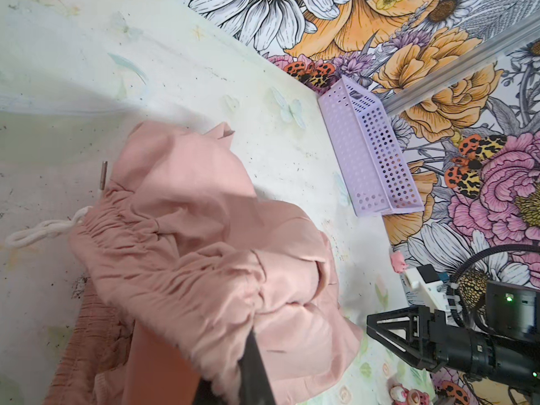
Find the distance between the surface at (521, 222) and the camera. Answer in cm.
71 centimeters
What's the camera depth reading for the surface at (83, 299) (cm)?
23 centimeters
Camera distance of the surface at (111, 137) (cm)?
30 centimeters
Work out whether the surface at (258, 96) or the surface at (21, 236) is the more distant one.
the surface at (258, 96)
